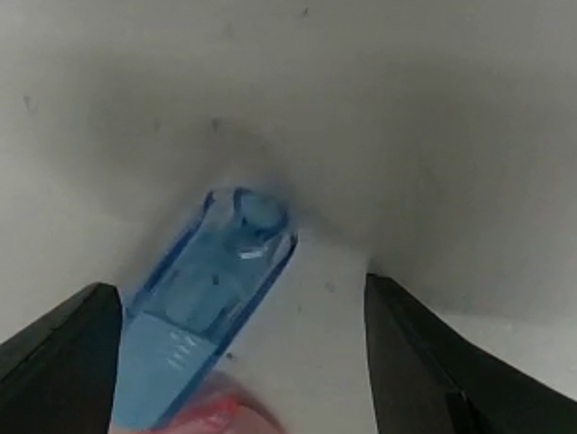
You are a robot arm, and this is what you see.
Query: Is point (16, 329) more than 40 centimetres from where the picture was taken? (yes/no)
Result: no
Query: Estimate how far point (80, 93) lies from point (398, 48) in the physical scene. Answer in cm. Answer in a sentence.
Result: The Euclidean distance from point (398, 48) to point (80, 93) measures 6.6 centimetres.
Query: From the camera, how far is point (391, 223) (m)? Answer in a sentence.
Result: The camera sees point (391, 223) at a depth of 0.140 metres.
